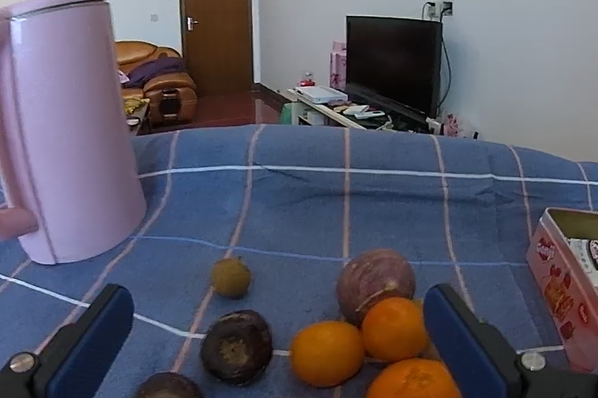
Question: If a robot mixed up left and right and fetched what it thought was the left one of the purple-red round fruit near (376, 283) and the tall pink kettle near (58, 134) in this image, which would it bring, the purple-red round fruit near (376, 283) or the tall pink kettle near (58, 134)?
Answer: The purple-red round fruit

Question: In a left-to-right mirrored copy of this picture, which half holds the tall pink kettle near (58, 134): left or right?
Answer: Right

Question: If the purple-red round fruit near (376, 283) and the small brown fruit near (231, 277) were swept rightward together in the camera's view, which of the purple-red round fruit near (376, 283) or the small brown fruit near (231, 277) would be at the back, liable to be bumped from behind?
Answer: The small brown fruit

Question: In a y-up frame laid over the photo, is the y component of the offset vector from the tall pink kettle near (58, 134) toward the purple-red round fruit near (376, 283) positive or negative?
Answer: Negative

